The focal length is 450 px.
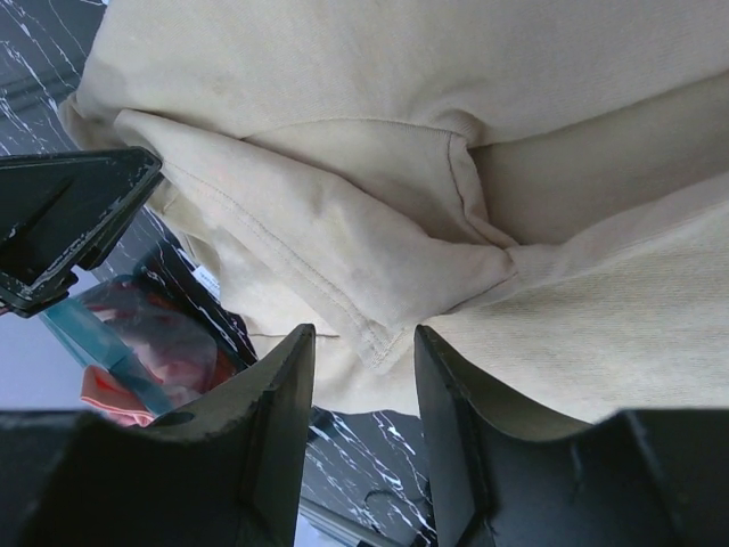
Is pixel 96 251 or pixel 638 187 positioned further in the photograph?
pixel 96 251

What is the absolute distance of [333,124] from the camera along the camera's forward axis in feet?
0.49

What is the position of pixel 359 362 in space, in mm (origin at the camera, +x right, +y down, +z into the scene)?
(-5, 41, 217)

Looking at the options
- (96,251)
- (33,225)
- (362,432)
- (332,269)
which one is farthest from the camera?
(362,432)

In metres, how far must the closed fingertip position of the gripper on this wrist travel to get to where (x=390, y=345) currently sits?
0.03

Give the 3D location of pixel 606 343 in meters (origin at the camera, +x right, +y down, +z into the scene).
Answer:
(0.070, 0.019, 0.131)

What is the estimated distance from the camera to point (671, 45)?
8.6 centimetres

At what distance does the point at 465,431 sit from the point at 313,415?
320 millimetres

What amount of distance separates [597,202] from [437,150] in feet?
0.15

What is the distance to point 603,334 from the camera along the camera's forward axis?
5.13 inches

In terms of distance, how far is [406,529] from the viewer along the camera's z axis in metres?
0.42

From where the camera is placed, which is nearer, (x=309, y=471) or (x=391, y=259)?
(x=391, y=259)

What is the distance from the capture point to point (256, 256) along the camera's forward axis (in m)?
0.21

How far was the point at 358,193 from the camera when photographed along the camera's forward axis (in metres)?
0.15

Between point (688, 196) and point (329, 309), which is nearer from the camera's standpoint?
point (688, 196)

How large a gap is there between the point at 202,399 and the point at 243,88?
12.1 cm

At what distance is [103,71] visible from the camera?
0.685 ft

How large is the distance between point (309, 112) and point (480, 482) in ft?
0.41

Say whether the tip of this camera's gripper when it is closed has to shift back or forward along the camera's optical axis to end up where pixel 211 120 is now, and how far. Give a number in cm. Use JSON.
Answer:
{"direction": "forward", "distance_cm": 3.6}

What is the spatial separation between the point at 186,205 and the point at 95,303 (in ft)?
0.75

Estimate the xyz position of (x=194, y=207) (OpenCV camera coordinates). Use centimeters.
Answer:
(-9.5, -3.8, 24.1)

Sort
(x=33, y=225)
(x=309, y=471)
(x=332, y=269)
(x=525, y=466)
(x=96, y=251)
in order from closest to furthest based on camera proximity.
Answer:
(x=525, y=466) < (x=332, y=269) < (x=33, y=225) < (x=96, y=251) < (x=309, y=471)

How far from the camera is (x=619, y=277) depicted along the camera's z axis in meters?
0.12

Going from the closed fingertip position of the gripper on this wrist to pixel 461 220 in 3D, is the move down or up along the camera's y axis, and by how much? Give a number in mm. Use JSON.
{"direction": "up", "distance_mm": 37}

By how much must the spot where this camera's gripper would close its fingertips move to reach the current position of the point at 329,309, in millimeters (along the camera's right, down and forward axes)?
(-15, -6, 40)

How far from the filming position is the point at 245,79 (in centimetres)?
15.9

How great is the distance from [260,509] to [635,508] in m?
0.06
